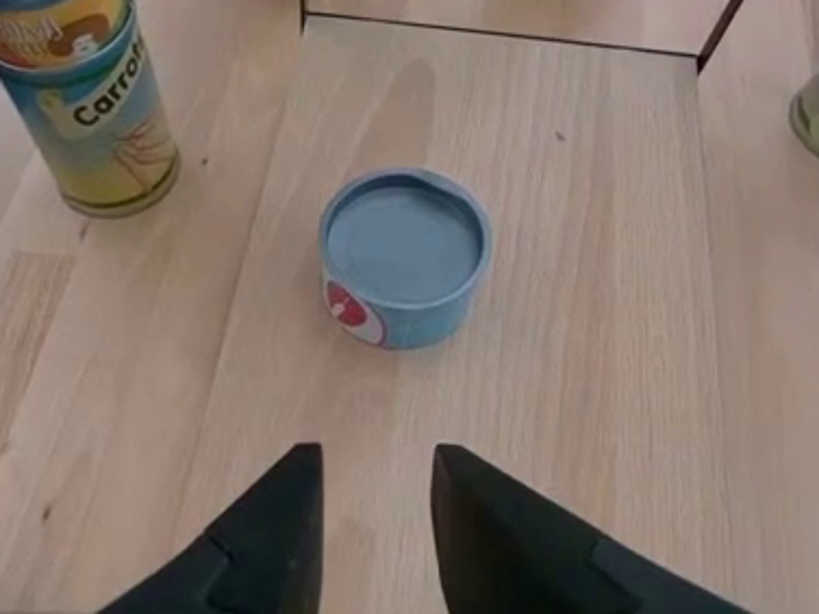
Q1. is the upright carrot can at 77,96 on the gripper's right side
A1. Nope.

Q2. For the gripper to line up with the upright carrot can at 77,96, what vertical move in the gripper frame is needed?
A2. 0.058 metres up.

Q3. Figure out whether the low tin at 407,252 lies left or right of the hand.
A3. Right.

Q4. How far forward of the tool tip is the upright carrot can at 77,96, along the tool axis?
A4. About 0.223 metres.

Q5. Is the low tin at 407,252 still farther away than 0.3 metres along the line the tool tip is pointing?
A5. Nope.

